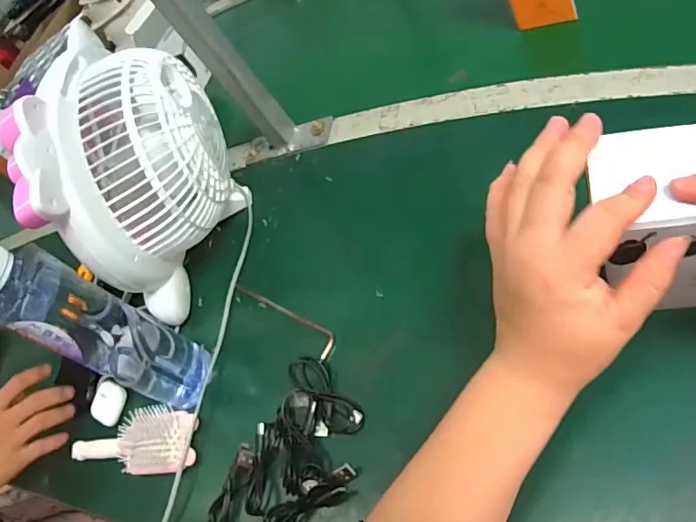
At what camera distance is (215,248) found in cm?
57.7

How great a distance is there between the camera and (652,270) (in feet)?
0.772

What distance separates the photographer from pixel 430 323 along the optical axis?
408mm

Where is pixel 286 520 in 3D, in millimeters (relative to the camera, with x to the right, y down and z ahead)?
(-51, 186, 379)

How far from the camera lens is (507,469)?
27.4 cm

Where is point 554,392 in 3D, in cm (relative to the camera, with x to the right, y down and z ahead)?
(10.6, 6.7, 26.9)

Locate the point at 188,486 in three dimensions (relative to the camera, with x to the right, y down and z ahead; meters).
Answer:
(-0.148, 0.191, 0.455)

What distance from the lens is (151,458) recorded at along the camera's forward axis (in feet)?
1.519

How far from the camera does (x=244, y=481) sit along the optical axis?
16.36 inches

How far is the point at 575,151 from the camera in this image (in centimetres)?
26.4

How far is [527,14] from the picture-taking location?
0.526m

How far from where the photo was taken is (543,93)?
47.0cm
